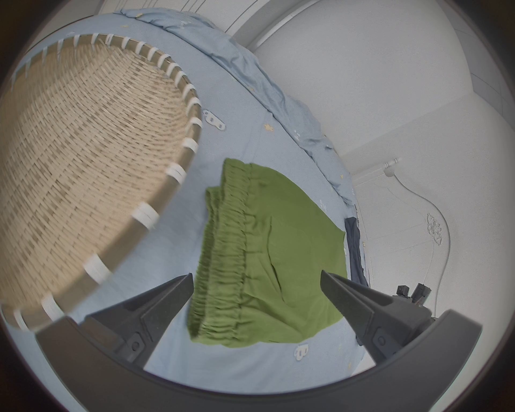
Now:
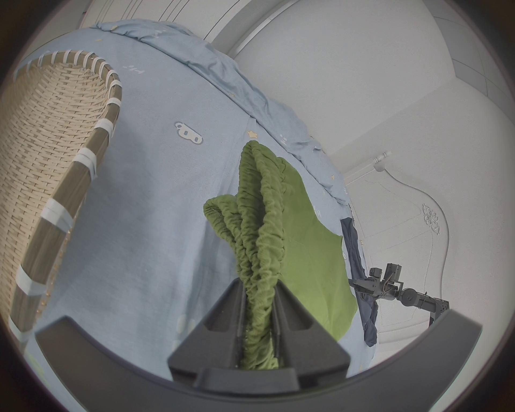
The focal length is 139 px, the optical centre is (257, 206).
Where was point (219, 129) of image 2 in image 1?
[239, 120]
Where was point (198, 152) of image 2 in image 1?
[222, 137]
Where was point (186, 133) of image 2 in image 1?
[212, 119]
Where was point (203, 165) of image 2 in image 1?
[226, 149]
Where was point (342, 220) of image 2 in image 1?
[346, 219]
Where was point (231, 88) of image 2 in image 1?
[251, 83]
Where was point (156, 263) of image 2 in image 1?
[183, 222]
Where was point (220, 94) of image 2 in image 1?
[241, 87]
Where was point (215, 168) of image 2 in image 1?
[236, 152]
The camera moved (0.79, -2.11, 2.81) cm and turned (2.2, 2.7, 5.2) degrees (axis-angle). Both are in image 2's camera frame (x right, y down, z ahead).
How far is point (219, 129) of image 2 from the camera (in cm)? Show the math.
Match in image 1: (239, 120)
Lens distortion: too large to triangulate
Estimated depth ≈ 24.8 cm
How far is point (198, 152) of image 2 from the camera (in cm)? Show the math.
Match in image 1: (222, 137)
Lens distortion: too large to triangulate
Estimated depth ≈ 18.8 cm
